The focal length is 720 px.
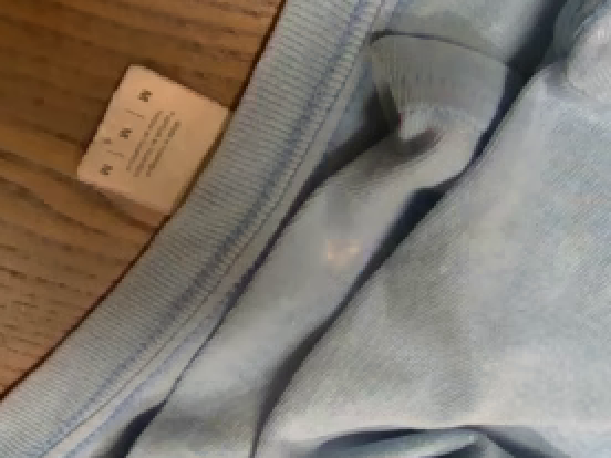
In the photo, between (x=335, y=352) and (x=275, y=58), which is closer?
(x=275, y=58)

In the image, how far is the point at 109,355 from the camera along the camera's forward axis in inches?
6.48

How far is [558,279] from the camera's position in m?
0.156

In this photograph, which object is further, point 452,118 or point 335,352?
point 335,352

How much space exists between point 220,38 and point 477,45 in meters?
0.050

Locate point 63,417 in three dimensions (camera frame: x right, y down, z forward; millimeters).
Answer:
(-60, 46, 169)

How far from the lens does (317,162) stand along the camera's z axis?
0.495 ft

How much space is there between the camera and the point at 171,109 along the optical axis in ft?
0.470

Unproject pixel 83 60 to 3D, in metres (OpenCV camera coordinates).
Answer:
(-0.043, -0.033, 0.136)

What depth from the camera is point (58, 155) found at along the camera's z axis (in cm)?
14.3

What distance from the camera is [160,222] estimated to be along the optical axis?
155 millimetres

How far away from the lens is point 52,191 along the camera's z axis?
14.7 cm

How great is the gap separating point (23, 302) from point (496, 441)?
12.0 centimetres

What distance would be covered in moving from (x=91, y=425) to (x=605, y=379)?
119 millimetres

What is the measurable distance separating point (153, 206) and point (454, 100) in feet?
0.210

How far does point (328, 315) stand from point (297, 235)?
22 mm

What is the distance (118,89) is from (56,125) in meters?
0.015

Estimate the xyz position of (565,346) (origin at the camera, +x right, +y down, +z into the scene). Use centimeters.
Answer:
(5.4, 2.5, 16.3)

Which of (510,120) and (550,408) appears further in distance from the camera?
(550,408)

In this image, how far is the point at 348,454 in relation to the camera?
176 mm

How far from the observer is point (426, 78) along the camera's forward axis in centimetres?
13.6
